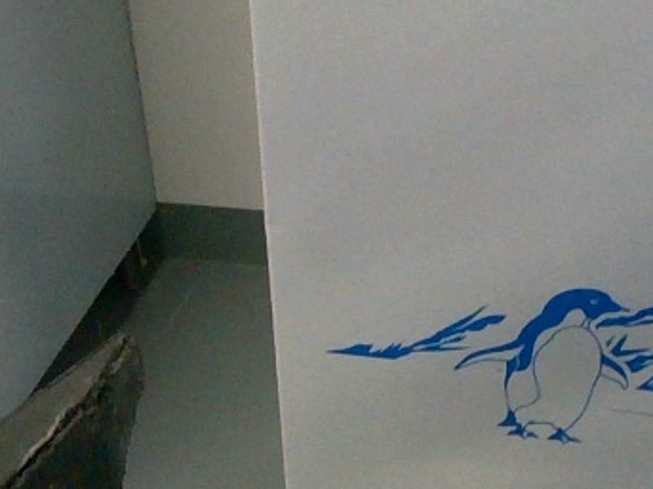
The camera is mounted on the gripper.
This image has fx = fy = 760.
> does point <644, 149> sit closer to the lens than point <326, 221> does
yes
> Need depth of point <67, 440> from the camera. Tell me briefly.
Close to 8 cm.
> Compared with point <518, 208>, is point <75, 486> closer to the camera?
yes
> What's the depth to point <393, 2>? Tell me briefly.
Approximately 36 cm.
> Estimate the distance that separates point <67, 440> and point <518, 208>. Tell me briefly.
Somewhere around 36 cm.
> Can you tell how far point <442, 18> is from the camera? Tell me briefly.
36 cm or so.
